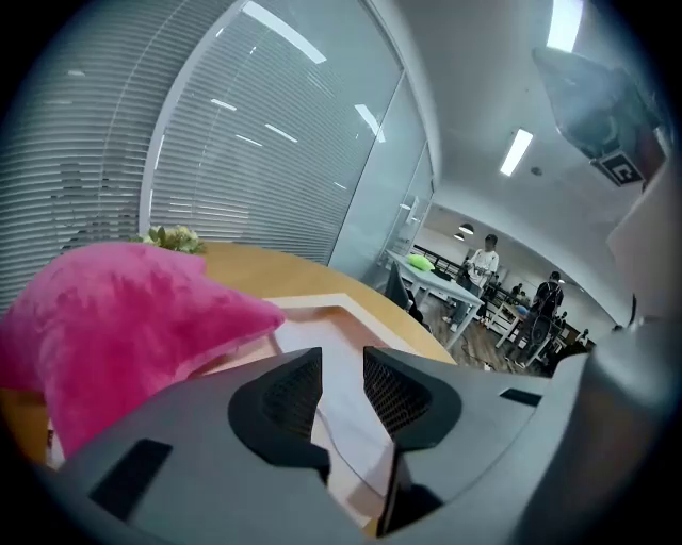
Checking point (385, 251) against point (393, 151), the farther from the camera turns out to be point (385, 251).
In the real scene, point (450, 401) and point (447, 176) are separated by 14.3 feet, point to point.
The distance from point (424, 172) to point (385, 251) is 4.7 feet.
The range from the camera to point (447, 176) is 9.6 feet.
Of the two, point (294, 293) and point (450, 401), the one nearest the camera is point (450, 401).
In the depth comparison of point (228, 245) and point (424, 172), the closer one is point (228, 245).
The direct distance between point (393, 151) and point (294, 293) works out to 5.2 feet.
